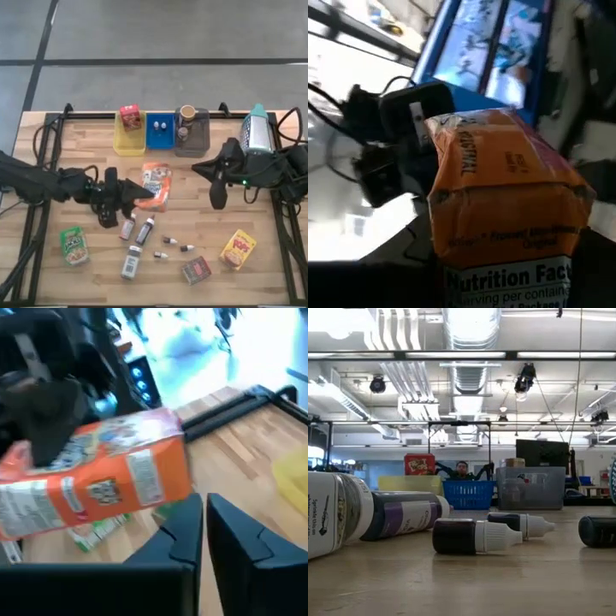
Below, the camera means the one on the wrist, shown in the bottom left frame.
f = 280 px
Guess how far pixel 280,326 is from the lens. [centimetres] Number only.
305.0
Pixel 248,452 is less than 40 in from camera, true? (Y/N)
Y
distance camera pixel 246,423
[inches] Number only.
28.4
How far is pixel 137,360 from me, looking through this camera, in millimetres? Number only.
2309
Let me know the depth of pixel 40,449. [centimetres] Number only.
18.8
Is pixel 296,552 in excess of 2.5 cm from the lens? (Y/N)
Y
